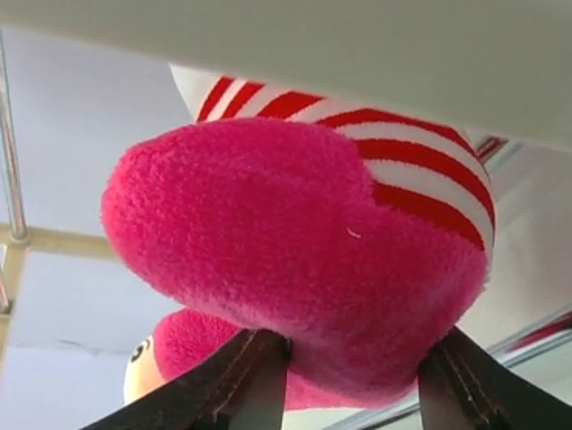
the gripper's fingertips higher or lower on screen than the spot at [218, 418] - Higher.
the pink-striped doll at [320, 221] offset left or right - Left 2 millimeters.
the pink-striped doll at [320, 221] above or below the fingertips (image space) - Above.
